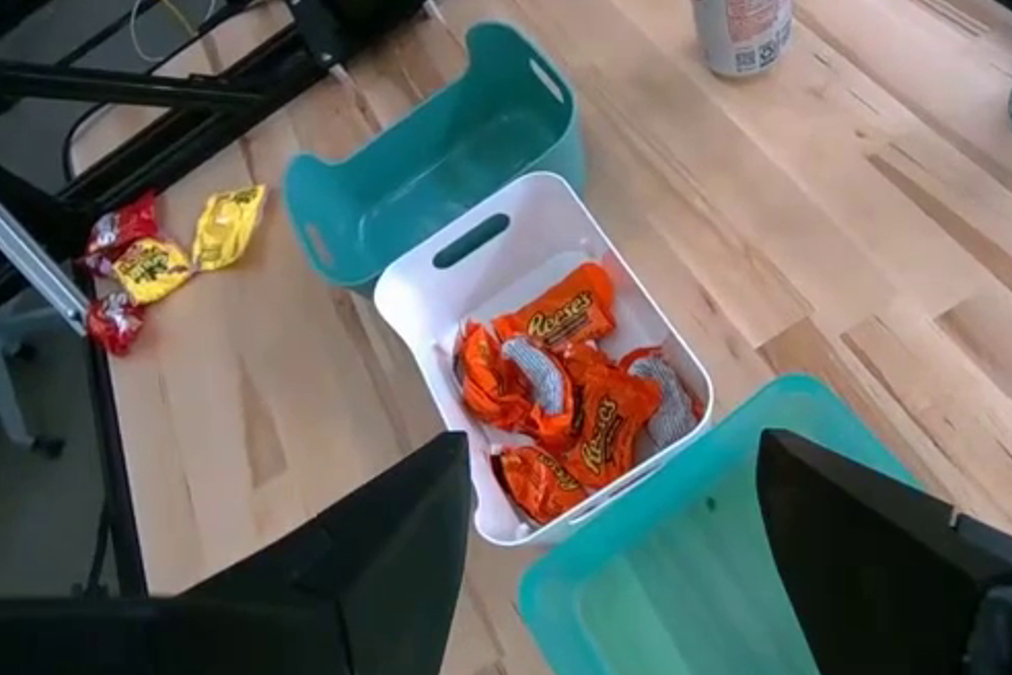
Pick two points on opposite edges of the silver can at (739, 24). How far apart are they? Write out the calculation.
Actual size ≈ 6.4 cm
Edges: (696, 24), (790, 24)
Size in the image = 790 - 696 = 94 px
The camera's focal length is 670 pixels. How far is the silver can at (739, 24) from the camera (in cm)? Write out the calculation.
Depth = focal length × actual size / size in the image = 670 × 6.4 / 94 = 45.6 cm
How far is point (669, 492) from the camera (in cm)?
36.4
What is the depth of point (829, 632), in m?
0.084
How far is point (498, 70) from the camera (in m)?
0.506
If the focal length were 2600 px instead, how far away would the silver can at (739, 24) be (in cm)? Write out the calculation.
Depth = focal length × actual size / size in the image = 2600 × 6.4 / 94 = 177.0 cm
